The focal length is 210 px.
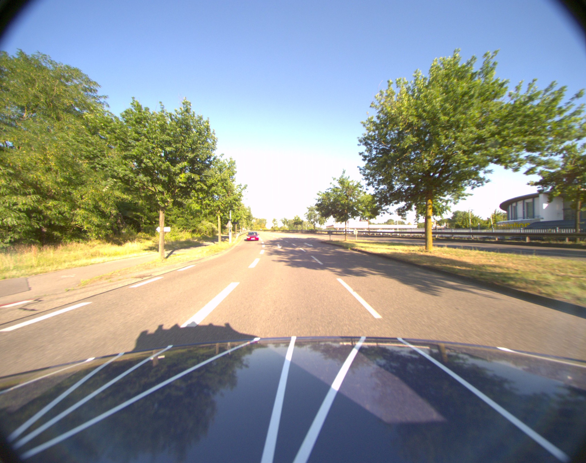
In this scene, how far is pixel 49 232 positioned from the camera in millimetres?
15429

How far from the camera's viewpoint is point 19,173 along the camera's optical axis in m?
13.5

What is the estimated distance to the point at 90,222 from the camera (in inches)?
593

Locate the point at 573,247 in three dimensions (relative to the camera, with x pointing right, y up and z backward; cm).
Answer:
(1634, -80, -1202)

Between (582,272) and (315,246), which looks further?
(315,246)

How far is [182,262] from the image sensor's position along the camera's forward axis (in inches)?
465

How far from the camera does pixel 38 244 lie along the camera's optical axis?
14.0 meters

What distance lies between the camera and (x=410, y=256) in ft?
35.1

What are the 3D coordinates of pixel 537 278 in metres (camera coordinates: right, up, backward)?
(6.93, -1.26, -5.85)

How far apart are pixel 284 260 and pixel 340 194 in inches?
464

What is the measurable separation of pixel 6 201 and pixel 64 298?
35.1 feet

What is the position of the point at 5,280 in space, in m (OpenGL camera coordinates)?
(-11.00, -1.77, -7.84)

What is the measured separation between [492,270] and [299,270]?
6797 millimetres

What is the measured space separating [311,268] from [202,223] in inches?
1439

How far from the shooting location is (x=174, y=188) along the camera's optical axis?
37.6 ft

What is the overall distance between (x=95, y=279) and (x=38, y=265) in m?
4.92

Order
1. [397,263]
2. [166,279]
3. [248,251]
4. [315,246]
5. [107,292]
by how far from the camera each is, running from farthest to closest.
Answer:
[315,246], [248,251], [397,263], [166,279], [107,292]

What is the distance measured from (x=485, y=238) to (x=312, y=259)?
20691 millimetres

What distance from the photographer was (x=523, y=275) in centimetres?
607

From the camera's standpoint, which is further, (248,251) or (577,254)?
(248,251)

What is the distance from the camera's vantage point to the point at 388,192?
13271mm

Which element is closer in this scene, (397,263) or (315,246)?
(397,263)

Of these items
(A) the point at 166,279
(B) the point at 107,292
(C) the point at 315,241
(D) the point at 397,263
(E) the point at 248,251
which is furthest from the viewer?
(C) the point at 315,241
